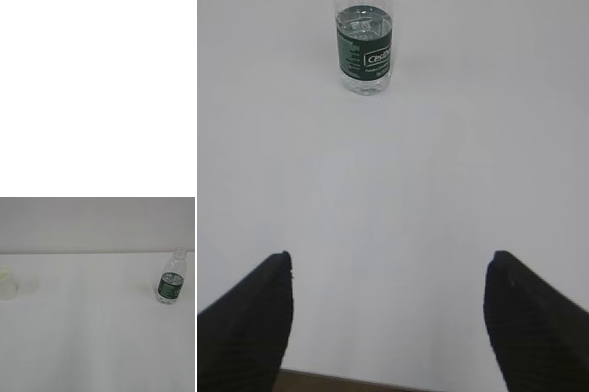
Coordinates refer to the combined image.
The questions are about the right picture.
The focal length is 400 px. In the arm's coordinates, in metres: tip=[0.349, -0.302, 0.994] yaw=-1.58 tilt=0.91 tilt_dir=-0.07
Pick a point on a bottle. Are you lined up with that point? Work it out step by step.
Bottle: pixel (364, 48)
Where the gripper would land if lowered vertically: (358, 344)
Error right in the picture: about -0.001 m
Error up in the picture: about 0.277 m
Picture right, in the arm's axes = (cos(yaw), sin(yaw)) = (cos(-1.58), sin(-1.58)) = (-0.009, -1.000)
Picture up, in the arm's axes = (-sin(yaw), cos(yaw)) = (1.000, -0.009)
Move = error right * picture right + error up * picture up = -0.001 * (-0.009, -1.000) + 0.277 * (1.000, -0.009) = (0.277, -0.001) m
New position = tip + move = (0.349, -0.302) + (0.277, -0.001) = (0.626, -0.303) m
Distance to move = sqrt(0.277^2 + (-0.001)^2) = 0.277 m
Lined up (within 0.02 m)? 0.277 >= 0.02, so no
